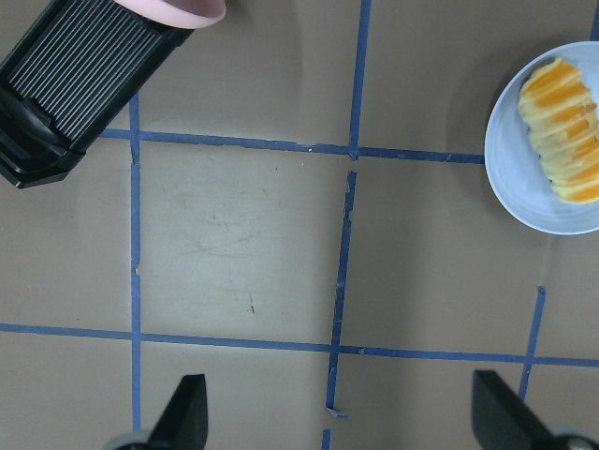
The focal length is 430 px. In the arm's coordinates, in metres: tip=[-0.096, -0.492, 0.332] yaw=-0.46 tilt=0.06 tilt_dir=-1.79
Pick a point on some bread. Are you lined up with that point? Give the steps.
Bread: at (564, 130)
Spot straight below the gripper: (310, 225)
Gap right in the picture ~ 0.253 m
Gap up in the picture ~ 0.099 m
Picture right, in the arm's axes = (cos(yaw), sin(yaw)) = (cos(-0.46), sin(-0.46)) = (0.896, -0.444)
Picture up, in the arm's axes = (-sin(yaw), cos(yaw)) = (0.444, 0.896)
Move = gap right * picture right + gap up * picture up = 0.253 * (0.896, -0.444) + 0.099 * (0.444, 0.896) = (0.271, -0.024) m
Goal = tip + move = (-0.096, -0.492) + (0.271, -0.024) = (0.175, -0.516) m
Length of the move = sqrt(0.271**2 + (-0.024)**2) = 0.272 m
Lined up (within 0.02 m)? 0.272 >= 0.02, so no
